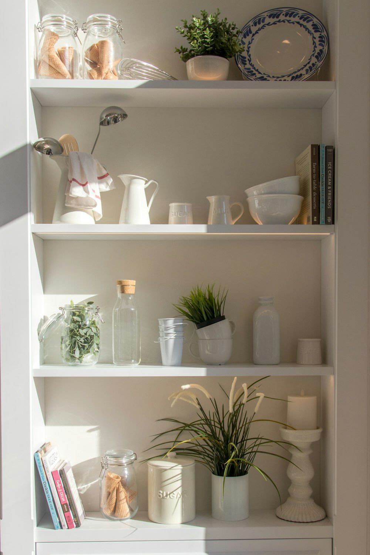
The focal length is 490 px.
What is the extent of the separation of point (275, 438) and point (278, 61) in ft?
3.94

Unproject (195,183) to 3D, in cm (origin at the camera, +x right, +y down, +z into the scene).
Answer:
(3, -31, 162)

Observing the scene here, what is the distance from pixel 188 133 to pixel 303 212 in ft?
1.50

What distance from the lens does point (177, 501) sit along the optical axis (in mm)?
1431

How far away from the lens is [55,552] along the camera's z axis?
4.61 feet

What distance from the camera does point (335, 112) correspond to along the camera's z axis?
57.1 inches

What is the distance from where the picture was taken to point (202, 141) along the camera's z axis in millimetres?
1616

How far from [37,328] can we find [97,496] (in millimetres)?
571

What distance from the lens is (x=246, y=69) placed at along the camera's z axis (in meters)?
1.52

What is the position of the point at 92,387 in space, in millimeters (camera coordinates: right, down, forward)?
(-300, 358, 1586)

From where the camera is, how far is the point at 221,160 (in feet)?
5.31

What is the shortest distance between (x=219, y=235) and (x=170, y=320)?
0.98ft

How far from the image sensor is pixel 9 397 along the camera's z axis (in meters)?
1.41

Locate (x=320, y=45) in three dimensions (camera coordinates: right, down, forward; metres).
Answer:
(0.41, -0.71, 1.49)

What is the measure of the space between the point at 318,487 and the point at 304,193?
3.08ft

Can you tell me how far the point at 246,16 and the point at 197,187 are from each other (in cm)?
58

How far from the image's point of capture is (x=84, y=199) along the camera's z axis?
1.43 metres

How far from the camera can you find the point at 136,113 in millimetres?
1609
